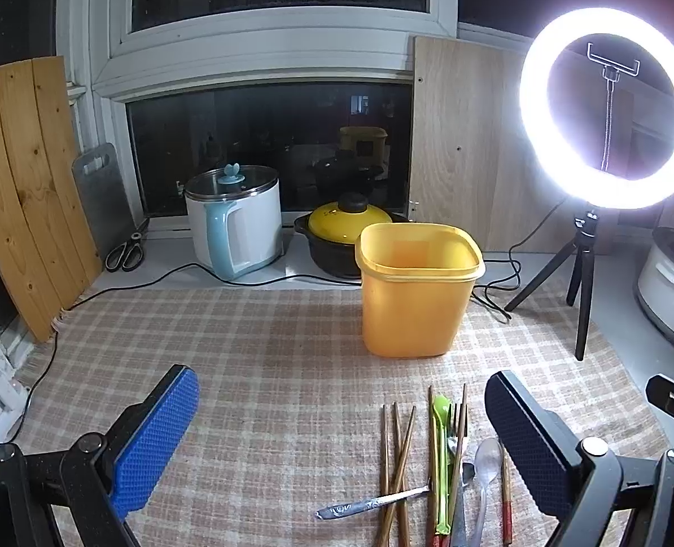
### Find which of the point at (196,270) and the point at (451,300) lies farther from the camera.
point at (196,270)

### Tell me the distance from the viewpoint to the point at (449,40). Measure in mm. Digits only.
487

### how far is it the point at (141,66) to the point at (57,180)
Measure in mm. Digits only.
268

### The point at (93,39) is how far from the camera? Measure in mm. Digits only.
444

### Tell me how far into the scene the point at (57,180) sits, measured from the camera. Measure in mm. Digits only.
441

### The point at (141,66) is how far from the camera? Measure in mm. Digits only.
504

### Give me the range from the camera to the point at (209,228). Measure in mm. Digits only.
491

